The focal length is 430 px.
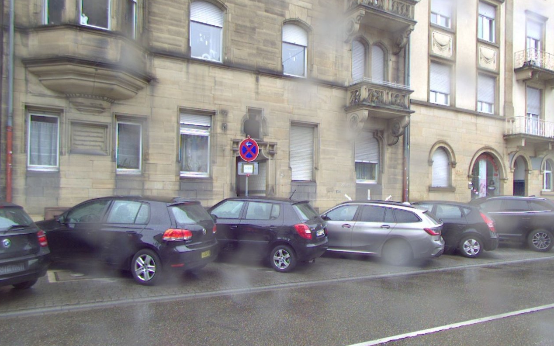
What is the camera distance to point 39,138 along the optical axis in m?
12.3

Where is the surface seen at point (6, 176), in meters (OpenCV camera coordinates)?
(-7.13, 0.10, 11.45)

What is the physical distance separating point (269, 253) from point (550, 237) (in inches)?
385

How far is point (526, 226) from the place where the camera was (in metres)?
13.8

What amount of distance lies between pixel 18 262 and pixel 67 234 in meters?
0.81

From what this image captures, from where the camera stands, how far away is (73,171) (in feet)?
40.5

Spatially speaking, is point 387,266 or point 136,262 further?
point 387,266

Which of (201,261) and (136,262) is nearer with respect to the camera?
(136,262)

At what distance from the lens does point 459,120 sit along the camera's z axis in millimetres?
20953

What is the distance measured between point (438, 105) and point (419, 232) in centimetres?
1177

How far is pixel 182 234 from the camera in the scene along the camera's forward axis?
760 cm

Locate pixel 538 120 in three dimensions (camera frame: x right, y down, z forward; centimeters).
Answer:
(1510, -291, 2472)

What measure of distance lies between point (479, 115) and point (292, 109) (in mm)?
11244

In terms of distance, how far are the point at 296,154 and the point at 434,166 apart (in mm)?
7732

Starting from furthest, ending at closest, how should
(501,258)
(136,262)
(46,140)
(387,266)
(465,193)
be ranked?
(465,193)
(46,140)
(501,258)
(387,266)
(136,262)

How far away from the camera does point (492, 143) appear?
2223 centimetres

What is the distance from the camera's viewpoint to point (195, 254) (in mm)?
7888

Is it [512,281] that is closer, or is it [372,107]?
[512,281]

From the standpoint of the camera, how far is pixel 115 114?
13.1 meters

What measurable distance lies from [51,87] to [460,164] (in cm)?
1767

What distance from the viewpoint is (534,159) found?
24.1 meters

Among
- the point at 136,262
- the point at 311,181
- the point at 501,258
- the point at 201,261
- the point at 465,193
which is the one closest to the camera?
the point at 136,262

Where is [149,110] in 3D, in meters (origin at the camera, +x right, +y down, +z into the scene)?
(-3.95, -1.86, 13.46)
